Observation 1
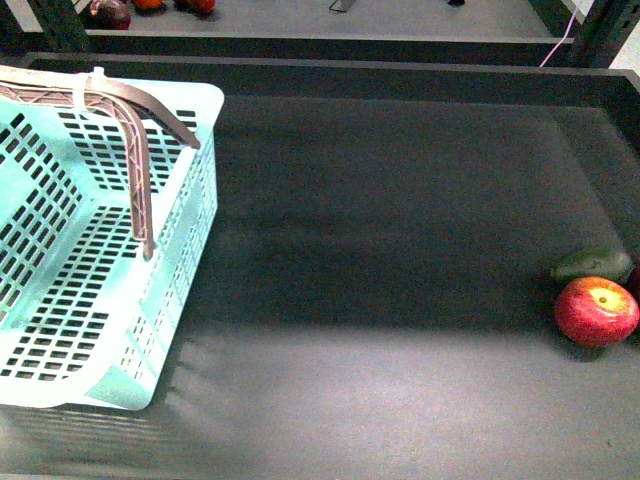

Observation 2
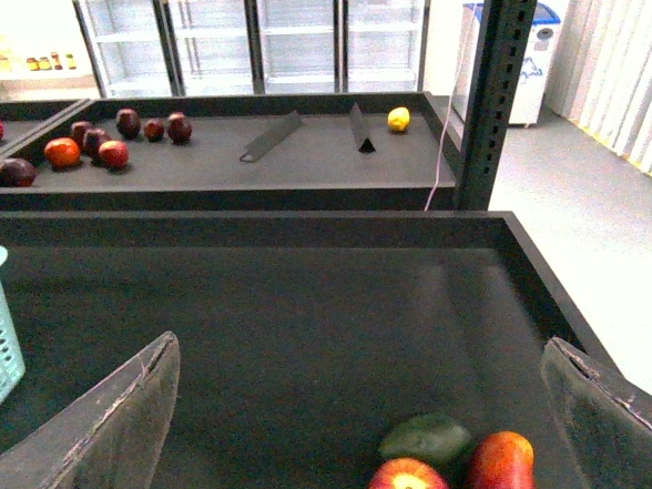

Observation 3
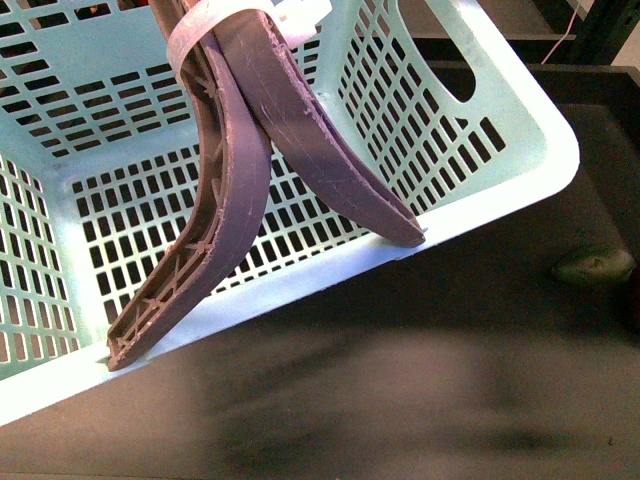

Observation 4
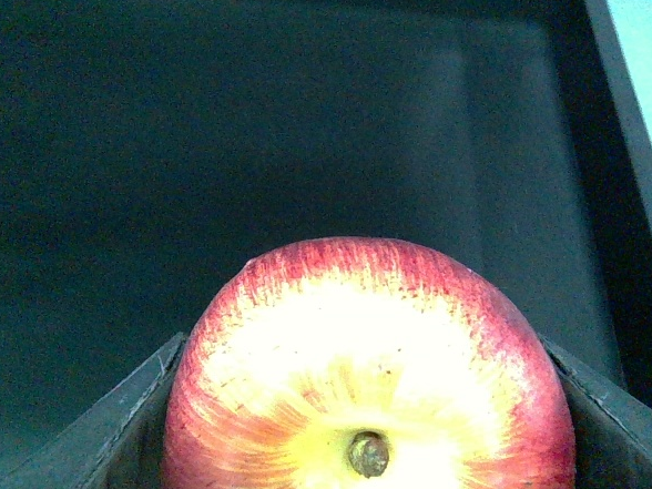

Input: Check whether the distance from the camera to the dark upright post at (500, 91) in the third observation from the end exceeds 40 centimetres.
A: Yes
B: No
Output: A
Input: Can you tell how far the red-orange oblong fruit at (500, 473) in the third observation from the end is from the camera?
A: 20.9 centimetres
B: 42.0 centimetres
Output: B
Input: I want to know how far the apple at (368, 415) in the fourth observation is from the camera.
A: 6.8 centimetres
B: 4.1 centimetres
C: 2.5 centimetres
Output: A
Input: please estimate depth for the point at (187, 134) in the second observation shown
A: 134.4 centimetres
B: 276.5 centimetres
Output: A
